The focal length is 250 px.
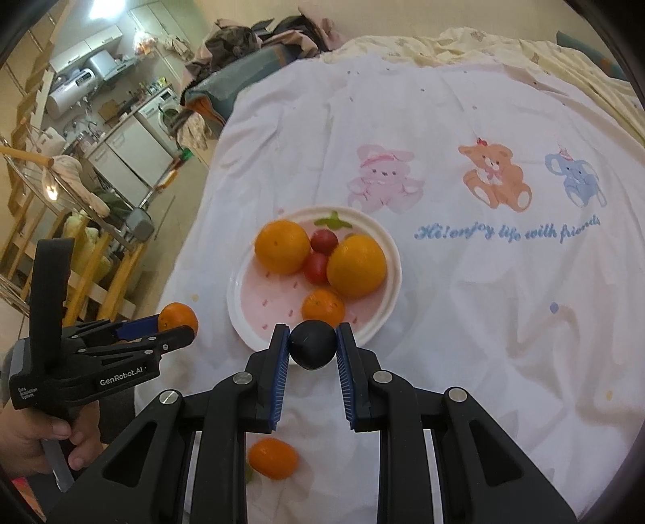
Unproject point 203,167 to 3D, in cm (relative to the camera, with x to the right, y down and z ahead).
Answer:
(-91.5, -84.1, 181.5)

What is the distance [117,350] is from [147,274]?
152.7 centimetres

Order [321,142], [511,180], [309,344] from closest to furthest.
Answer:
[309,344], [511,180], [321,142]

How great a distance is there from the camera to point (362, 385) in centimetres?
7.5

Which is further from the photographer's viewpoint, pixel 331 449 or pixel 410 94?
pixel 410 94

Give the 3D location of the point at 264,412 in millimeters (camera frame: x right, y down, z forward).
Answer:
(-15, 45, 68)

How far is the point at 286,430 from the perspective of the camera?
198mm

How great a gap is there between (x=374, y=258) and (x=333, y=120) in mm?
343

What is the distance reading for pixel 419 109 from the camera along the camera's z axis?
374 mm

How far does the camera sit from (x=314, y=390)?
0.217m

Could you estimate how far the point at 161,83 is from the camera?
1866 mm

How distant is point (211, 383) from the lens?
0.245 m

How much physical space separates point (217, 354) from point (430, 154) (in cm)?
39.5

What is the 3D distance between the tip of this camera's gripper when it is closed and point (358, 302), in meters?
0.130

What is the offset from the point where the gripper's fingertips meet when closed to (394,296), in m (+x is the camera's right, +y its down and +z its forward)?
(0.074, -0.010, 0.092)

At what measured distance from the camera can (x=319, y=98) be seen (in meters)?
0.512

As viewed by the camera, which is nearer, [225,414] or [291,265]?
[225,414]

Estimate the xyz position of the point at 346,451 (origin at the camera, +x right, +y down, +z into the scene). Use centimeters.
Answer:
(2.9, 15.7, 16.9)

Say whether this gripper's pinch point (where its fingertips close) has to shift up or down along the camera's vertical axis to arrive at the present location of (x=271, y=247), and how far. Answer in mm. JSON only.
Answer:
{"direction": "up", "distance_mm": 59}

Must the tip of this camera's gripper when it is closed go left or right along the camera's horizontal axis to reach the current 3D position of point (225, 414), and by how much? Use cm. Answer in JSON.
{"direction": "left", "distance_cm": 2.7}

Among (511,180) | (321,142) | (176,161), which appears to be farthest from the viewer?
(176,161)

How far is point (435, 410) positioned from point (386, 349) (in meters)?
0.153

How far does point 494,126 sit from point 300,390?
0.487 metres

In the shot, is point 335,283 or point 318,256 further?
point 318,256

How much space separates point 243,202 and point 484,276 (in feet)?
1.149

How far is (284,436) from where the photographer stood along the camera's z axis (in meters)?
0.195

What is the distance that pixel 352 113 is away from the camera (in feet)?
1.367
